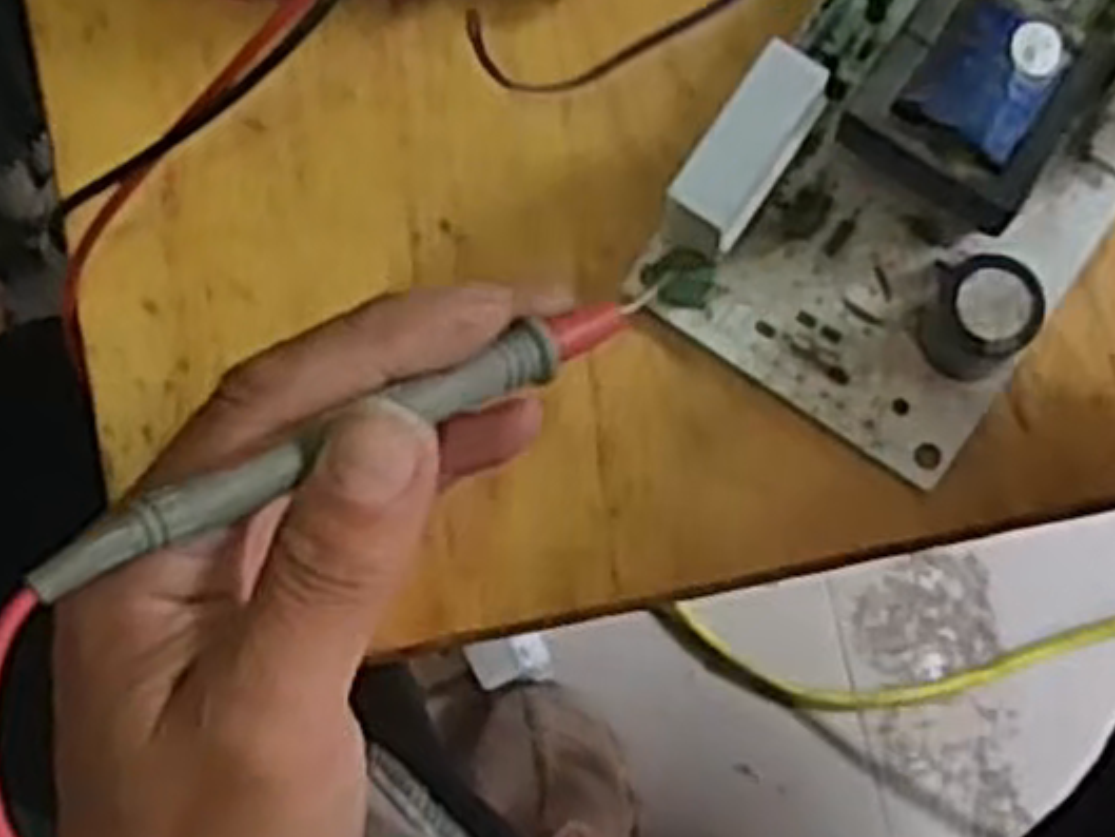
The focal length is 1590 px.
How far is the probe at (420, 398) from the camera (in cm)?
29.8
